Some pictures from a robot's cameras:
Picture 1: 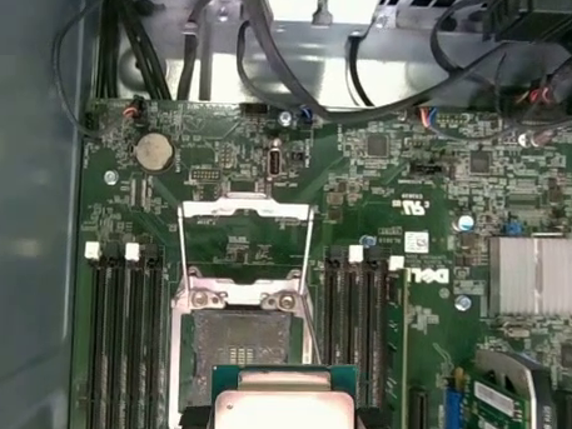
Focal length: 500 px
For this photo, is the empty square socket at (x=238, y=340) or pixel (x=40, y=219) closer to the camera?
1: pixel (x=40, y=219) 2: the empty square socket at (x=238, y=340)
1: pixel (x=40, y=219)
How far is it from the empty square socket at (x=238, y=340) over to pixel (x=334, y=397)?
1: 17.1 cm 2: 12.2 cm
2: 12.2 cm
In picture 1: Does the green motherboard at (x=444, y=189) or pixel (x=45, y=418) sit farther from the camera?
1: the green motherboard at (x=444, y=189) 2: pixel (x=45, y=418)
1: the green motherboard at (x=444, y=189)
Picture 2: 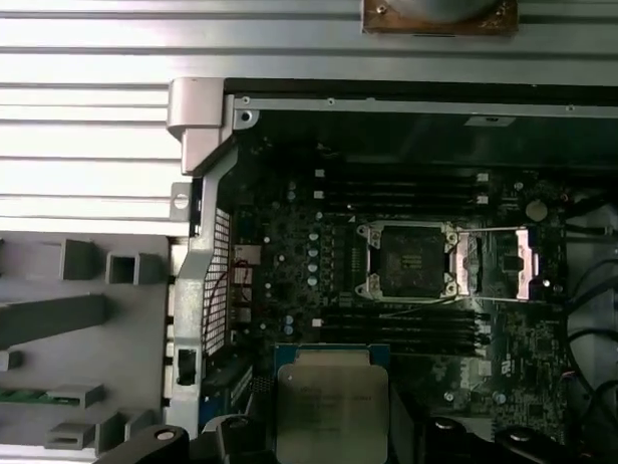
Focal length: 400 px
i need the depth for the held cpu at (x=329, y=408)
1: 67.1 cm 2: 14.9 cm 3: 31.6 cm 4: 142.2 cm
2: 14.9 cm
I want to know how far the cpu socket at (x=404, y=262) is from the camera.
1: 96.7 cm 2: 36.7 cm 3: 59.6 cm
2: 36.7 cm
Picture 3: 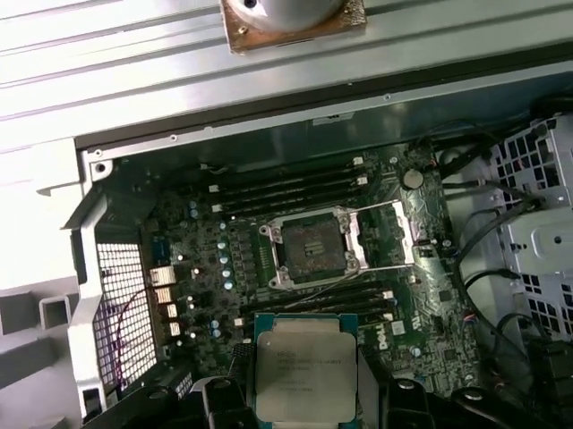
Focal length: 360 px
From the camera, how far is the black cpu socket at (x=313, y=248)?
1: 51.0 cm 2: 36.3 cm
2: 36.3 cm
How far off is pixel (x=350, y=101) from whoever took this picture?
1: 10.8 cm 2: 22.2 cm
2: 22.2 cm
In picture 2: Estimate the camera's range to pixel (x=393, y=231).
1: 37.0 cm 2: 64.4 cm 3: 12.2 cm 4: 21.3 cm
1: 37.0 cm
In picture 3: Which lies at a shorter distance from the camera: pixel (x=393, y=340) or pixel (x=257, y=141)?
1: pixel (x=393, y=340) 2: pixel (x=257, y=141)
2: pixel (x=257, y=141)
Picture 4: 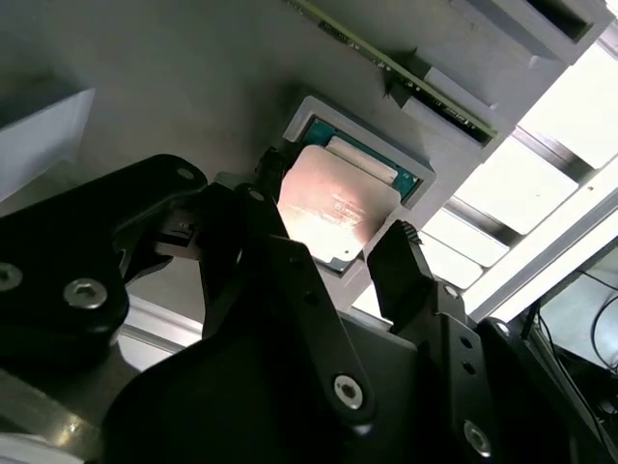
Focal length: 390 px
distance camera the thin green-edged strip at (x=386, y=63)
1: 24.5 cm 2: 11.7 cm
2: 11.7 cm
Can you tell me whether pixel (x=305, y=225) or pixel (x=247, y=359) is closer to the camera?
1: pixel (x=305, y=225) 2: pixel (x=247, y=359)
2: pixel (x=247, y=359)
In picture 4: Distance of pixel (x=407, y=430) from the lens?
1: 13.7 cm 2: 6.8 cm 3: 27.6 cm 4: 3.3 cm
2: 6.8 cm
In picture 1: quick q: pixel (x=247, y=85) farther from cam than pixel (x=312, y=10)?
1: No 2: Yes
2: Yes
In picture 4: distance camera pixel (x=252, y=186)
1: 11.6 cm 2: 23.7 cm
1: 11.6 cm
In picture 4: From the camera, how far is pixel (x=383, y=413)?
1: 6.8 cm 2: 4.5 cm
1: 6.8 cm
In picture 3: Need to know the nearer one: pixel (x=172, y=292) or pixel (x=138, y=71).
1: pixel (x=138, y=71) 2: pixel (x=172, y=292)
2: pixel (x=172, y=292)
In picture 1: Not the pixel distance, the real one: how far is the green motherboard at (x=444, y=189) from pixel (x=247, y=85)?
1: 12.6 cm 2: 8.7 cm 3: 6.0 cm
1: 12.6 cm
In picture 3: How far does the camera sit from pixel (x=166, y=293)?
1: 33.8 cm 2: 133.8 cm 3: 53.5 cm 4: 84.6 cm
1: 33.8 cm
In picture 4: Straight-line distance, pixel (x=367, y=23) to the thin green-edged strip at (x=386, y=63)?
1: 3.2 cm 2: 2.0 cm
2: 2.0 cm
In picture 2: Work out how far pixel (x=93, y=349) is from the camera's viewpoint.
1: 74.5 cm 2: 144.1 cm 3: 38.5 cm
3: 38.5 cm
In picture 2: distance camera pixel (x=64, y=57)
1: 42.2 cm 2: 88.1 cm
1: 42.2 cm
